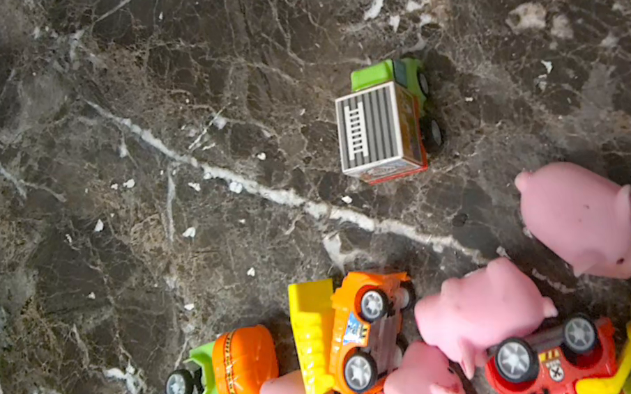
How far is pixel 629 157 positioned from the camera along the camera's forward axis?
0.154 meters

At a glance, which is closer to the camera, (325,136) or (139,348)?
(325,136)

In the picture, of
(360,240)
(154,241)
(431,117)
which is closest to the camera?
(431,117)

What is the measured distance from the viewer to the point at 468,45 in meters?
0.193

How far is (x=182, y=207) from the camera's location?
11.12 inches

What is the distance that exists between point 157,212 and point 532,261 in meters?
0.206

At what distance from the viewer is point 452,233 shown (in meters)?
0.194

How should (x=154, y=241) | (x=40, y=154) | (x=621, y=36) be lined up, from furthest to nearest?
(x=40, y=154) → (x=154, y=241) → (x=621, y=36)

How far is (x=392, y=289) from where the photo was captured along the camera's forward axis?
0.621ft

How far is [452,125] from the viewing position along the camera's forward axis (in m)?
0.196

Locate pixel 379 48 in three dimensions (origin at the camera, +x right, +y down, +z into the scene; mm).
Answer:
(31, -66, 219)

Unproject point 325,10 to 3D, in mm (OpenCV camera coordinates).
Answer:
(6, -89, 238)

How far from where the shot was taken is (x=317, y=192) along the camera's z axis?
0.769ft

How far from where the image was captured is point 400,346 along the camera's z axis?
0.672 feet

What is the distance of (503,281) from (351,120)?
0.079m

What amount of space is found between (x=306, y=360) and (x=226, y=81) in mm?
146

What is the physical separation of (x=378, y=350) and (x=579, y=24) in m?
0.146

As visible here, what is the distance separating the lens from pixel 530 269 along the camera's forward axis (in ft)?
0.572

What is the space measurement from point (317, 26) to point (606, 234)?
167 millimetres

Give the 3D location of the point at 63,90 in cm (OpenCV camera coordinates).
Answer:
(-15.4, -6.6, 34.9)

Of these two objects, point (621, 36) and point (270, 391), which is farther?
point (270, 391)

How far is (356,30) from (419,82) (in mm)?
50

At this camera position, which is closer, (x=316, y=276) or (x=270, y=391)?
(x=270, y=391)
